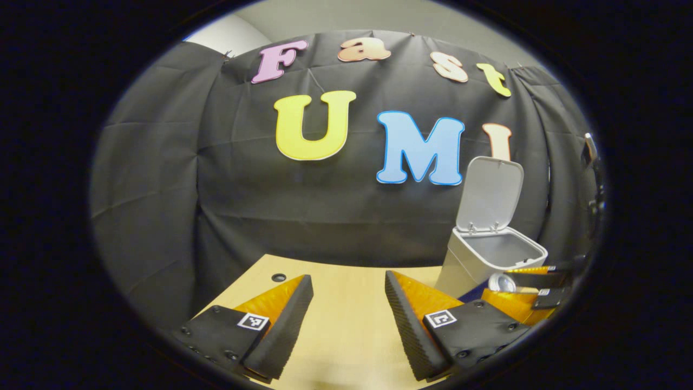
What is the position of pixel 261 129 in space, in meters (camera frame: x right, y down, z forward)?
(-0.368, -0.349, 0.634)

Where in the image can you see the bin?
[490, 260]

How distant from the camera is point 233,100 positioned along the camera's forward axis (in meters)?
0.600

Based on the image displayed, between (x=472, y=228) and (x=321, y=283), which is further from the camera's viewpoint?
(x=321, y=283)

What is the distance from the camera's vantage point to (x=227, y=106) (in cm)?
60.5

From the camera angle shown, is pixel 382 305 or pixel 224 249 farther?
pixel 224 249

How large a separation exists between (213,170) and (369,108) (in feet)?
2.633

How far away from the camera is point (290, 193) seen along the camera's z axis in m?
0.682

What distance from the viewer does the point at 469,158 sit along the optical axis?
0.604 metres

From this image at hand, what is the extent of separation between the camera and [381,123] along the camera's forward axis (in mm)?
604

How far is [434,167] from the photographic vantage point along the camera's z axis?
630 mm

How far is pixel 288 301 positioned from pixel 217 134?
929 mm

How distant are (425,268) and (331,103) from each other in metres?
0.878

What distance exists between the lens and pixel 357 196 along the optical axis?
672 millimetres

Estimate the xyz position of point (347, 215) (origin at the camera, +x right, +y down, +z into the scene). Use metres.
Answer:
(0.007, 0.071, 0.688)

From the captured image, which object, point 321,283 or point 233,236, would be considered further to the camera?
point 233,236

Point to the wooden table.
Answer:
(346,346)

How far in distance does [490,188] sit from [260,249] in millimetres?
939

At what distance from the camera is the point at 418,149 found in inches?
24.00
